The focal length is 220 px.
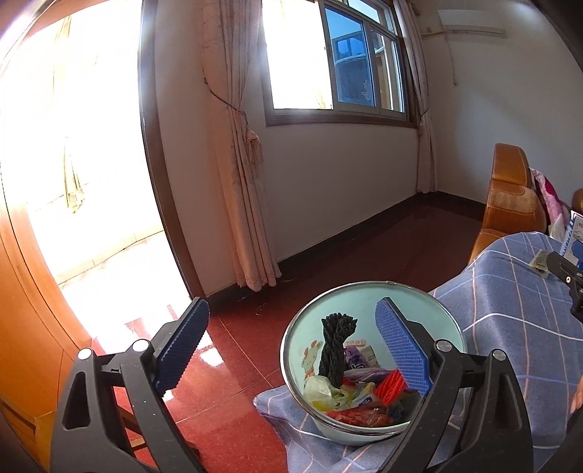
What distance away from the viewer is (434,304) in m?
0.252

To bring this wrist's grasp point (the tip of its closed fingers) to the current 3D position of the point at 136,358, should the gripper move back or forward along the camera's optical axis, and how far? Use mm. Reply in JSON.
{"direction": "back", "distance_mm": 74}

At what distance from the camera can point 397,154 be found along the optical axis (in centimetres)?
181.4

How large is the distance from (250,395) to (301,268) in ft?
2.862

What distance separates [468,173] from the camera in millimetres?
1875

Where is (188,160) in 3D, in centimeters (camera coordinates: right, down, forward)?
(-41.7, -31.7, 80.0)

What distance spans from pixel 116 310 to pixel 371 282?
162.1cm

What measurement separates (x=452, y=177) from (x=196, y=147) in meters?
2.586

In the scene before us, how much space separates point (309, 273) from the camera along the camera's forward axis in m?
1.375

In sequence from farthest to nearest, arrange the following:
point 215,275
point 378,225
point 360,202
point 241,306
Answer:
point 378,225 → point 360,202 → point 241,306 → point 215,275

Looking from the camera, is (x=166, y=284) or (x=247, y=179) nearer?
(x=247, y=179)

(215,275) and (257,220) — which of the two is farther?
(215,275)

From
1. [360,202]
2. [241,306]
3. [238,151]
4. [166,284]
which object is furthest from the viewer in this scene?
[360,202]

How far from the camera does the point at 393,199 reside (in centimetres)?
197.4

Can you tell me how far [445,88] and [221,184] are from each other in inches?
102.35

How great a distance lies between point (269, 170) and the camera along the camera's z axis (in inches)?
42.50

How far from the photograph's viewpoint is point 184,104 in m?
0.705

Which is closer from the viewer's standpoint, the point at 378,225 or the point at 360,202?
the point at 360,202

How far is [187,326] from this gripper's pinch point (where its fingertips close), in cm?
6.4

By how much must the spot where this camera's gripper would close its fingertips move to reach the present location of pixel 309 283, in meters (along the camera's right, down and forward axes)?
(0.106, 0.226, 1.154)

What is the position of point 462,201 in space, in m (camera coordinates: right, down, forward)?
(2.006, -0.438, 2.046)

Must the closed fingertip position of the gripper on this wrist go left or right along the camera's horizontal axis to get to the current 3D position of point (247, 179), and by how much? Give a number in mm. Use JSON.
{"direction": "left", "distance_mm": 176}

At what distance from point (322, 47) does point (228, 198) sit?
1199mm

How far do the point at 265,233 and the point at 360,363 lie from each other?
0.750 m

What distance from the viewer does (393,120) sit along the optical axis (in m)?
1.641

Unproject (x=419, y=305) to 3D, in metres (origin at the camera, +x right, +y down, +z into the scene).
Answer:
(0.182, 0.095, 0.274)

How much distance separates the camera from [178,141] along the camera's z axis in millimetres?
751
